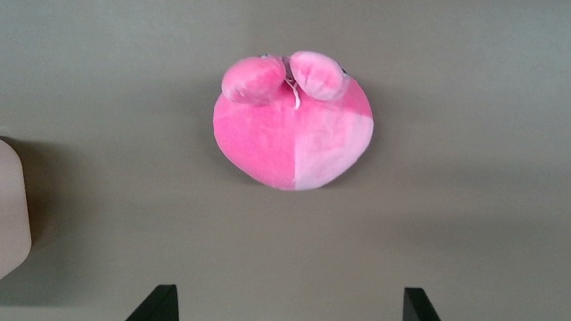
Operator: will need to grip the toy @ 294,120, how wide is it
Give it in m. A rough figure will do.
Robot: 0.18 m
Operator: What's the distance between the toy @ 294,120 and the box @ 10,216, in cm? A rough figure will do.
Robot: 41 cm
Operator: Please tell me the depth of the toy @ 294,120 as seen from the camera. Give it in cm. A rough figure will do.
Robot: 37 cm
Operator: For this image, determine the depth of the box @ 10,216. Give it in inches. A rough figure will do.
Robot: 19 in
